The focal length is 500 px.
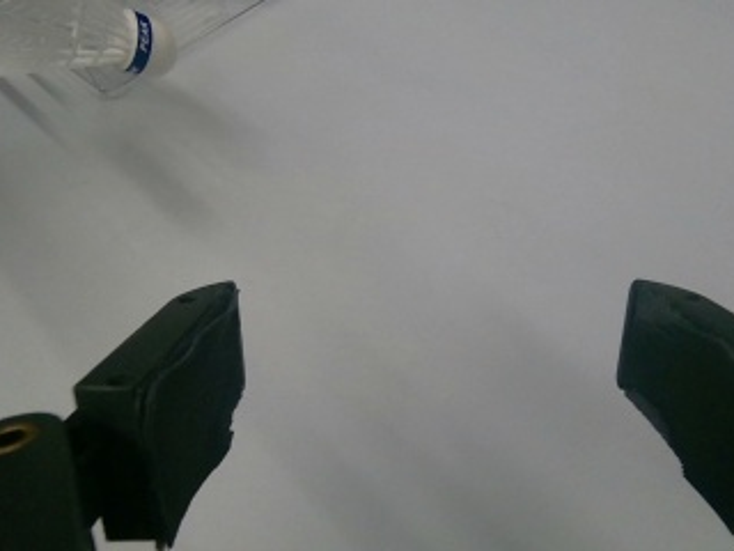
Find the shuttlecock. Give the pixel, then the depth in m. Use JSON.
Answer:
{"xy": [51, 40], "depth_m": 0.184}

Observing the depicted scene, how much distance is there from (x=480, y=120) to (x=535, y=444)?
17.8 centimetres

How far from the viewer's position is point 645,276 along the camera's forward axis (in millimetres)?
216

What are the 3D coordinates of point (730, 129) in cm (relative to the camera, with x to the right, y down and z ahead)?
(19.7, -7.9, 25.9)

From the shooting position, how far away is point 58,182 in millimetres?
281

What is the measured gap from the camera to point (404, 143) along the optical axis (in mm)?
274

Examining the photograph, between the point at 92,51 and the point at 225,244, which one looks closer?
the point at 92,51

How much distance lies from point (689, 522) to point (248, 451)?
6.23 inches

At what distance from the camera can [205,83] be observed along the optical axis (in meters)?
0.318

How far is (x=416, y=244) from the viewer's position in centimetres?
23.6

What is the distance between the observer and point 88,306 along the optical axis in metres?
0.234

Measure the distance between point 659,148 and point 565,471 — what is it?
18.1 centimetres

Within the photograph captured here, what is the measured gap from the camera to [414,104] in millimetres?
290

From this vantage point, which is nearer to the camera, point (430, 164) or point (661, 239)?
point (661, 239)

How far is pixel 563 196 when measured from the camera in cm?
24.5

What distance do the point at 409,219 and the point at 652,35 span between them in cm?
21.5

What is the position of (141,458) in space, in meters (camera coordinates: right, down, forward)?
(-0.029, 0.023, 0.065)

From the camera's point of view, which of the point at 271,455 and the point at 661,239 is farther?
the point at 661,239
